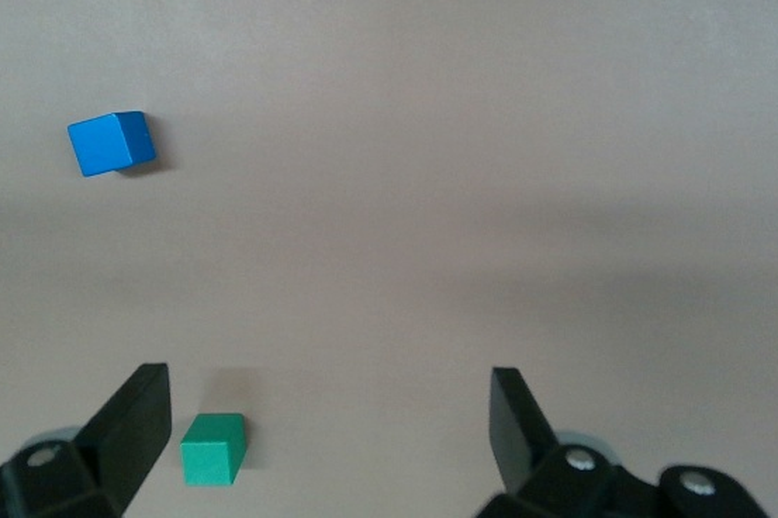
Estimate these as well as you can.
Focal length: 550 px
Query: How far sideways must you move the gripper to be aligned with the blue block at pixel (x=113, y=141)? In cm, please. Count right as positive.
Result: -22.2
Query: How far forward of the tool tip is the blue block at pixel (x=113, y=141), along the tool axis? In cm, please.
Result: 34.0
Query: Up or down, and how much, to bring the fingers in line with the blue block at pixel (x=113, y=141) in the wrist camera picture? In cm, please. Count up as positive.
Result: 5.8
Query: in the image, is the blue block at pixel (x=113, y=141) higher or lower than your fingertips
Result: higher
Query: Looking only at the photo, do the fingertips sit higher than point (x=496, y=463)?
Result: yes
